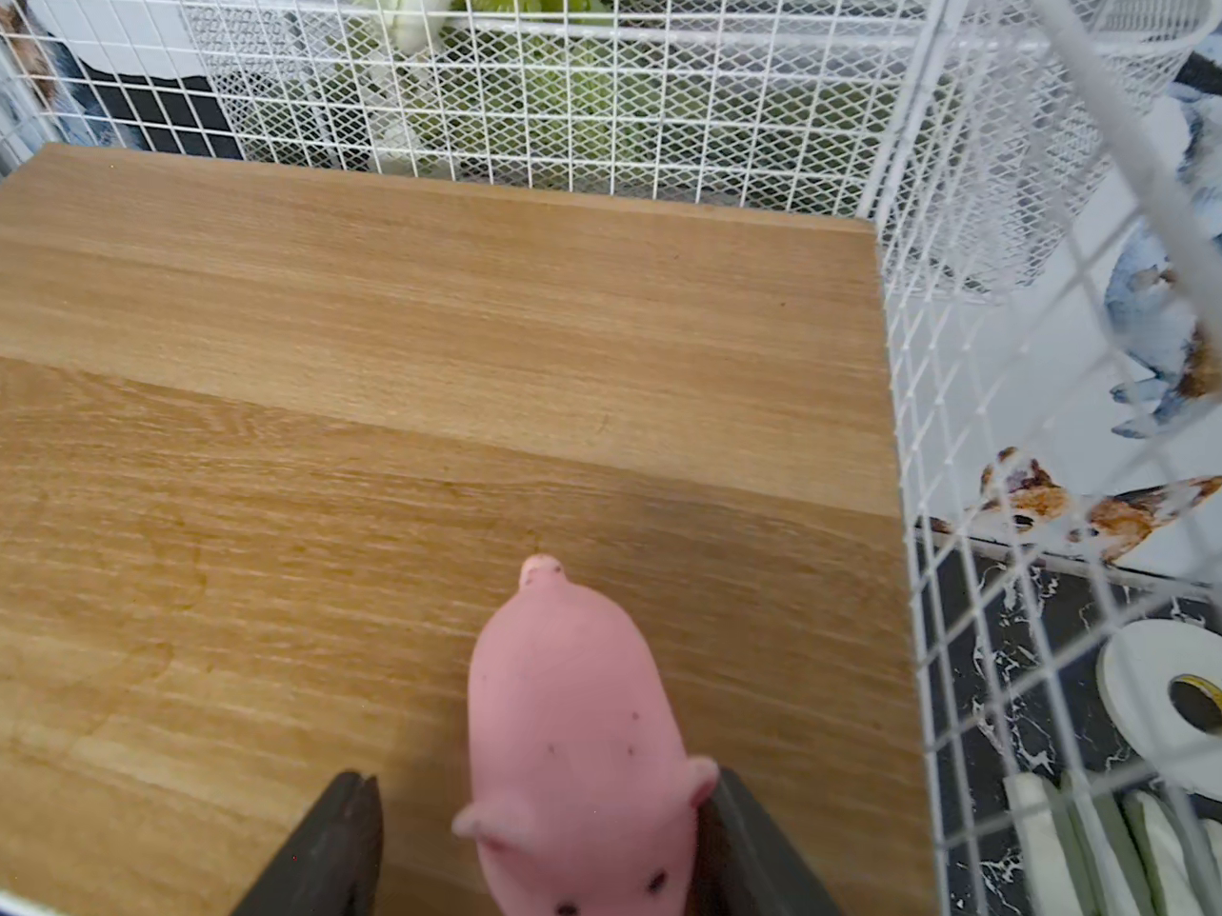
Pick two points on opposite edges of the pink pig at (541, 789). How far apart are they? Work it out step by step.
True span ≈ 3.0 cm
Opposite edges: (460, 836), (671, 715)
Apparent span = √((671 − 460)² + (836 − 715)²) = 243 px
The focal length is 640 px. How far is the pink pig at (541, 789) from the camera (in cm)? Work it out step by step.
Depth = focal length × true span / apparent span = 640 × 3.0 / 243 = 7.9 cm
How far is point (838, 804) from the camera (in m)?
0.100
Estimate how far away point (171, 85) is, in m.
0.469
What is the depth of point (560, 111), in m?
0.252
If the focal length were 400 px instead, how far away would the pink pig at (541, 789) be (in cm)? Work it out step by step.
Depth = focal length × true span / apparent span = 400 × 3.0 / 243 = 4.9 cm
